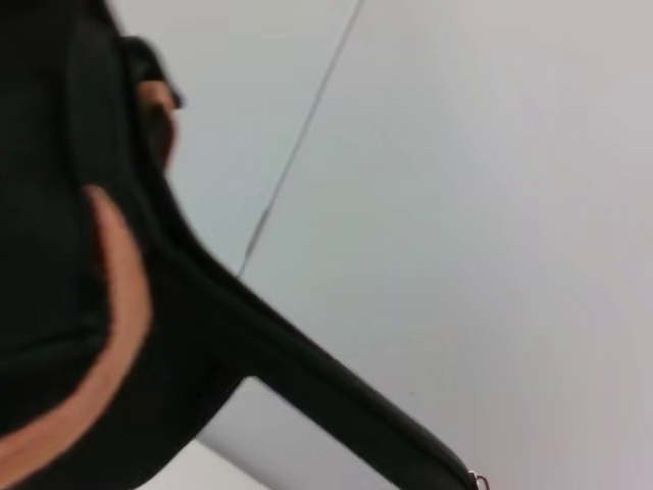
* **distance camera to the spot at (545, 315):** 488 mm
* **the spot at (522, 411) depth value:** 489 mm
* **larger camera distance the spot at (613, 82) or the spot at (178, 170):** the spot at (178, 170)
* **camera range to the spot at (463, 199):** 517 mm
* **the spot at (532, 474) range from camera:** 485 mm
